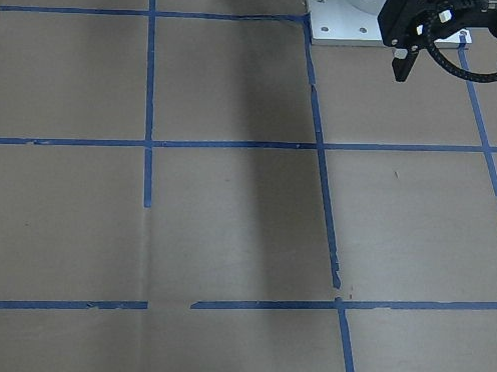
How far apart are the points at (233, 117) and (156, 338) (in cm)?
34.5
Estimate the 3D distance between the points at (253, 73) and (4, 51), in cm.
37.2
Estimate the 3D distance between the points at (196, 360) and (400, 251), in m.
0.30
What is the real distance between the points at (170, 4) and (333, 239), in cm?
46.5
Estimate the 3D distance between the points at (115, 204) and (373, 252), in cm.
34.2
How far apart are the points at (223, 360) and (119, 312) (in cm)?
13.8
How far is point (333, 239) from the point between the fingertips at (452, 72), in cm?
36.3
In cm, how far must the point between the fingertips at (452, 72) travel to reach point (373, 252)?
36.6
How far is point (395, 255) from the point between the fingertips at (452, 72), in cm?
36.6
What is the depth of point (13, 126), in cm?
97.8
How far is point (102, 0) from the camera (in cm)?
110.2
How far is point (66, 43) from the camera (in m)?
1.05
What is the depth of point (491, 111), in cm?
103.2
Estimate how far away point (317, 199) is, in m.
0.94
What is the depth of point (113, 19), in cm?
108.5
